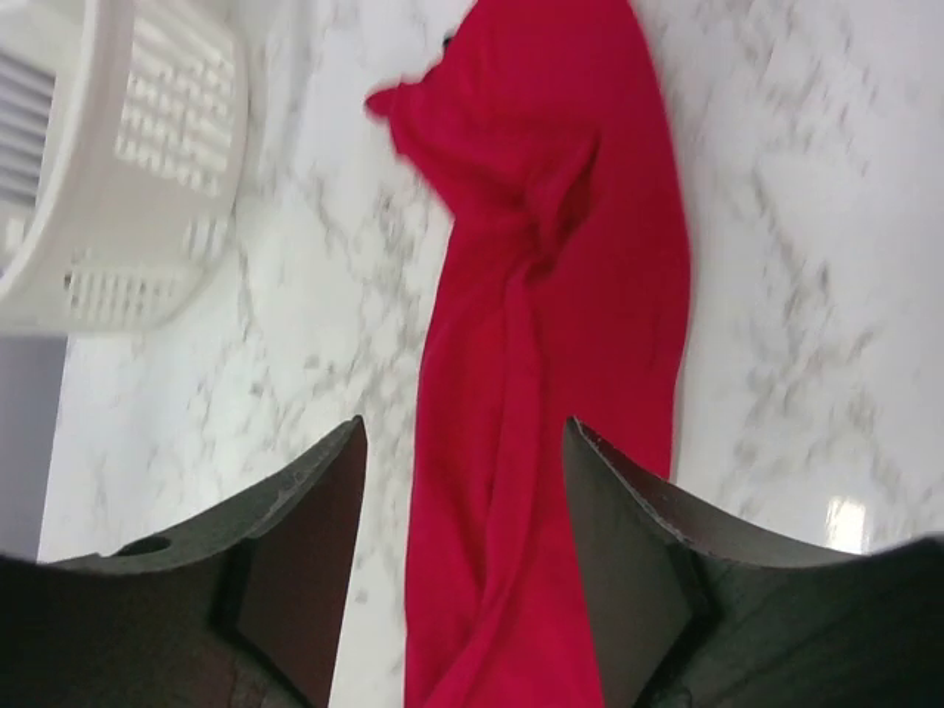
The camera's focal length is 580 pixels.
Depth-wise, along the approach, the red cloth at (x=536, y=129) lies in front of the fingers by 272 millimeters.
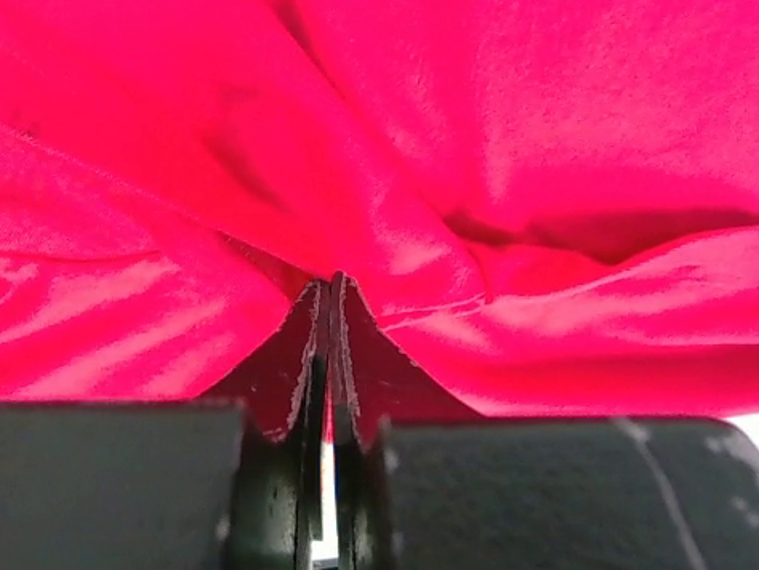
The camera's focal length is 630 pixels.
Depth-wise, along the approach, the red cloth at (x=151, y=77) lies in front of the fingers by 39 millimeters.
